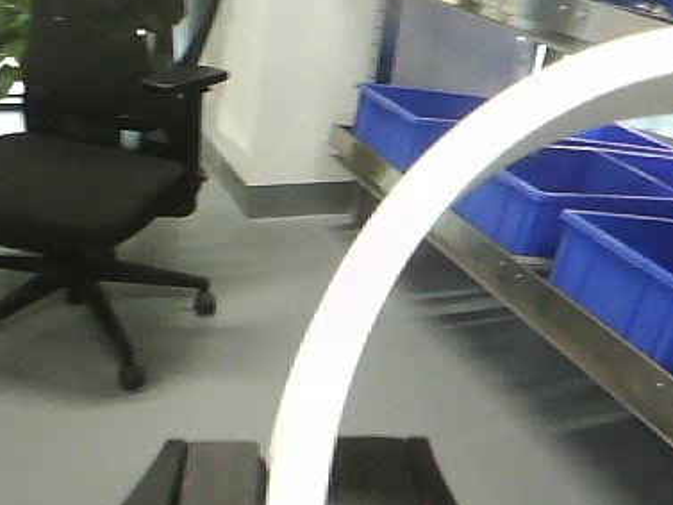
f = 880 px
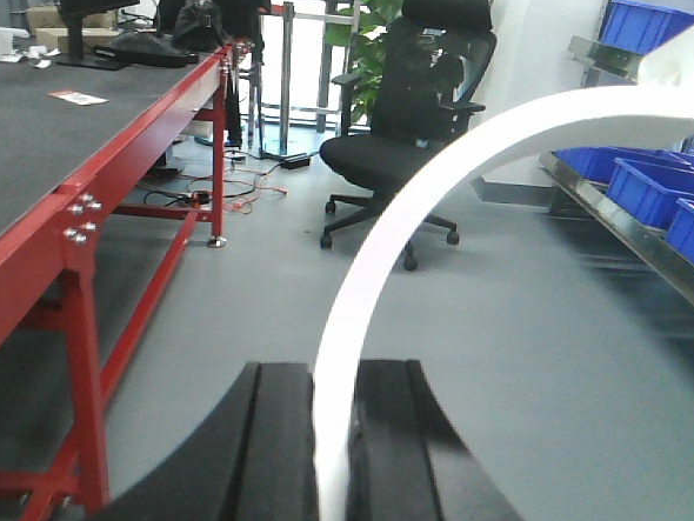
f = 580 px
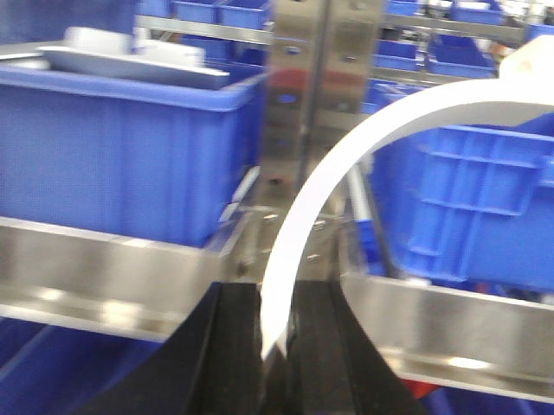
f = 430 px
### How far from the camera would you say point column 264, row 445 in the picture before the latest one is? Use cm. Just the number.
8

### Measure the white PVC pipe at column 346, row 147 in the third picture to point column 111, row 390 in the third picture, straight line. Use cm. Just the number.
10

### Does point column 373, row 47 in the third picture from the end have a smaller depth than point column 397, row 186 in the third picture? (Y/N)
N

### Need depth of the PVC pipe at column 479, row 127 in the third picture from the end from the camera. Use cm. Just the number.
11

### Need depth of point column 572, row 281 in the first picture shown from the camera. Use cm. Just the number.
170

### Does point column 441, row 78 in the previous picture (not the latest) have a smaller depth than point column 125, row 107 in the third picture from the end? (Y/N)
N

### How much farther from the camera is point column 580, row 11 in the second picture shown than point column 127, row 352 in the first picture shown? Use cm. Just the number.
72

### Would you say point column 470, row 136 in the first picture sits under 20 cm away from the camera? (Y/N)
Y

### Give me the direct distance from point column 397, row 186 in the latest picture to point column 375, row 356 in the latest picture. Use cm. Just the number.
42

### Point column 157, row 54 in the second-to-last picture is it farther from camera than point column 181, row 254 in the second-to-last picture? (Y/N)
N

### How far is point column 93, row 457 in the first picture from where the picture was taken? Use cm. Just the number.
165

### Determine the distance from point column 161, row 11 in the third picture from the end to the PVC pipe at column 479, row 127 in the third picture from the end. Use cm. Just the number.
201

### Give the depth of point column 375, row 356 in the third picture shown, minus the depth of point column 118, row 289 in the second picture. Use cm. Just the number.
-187

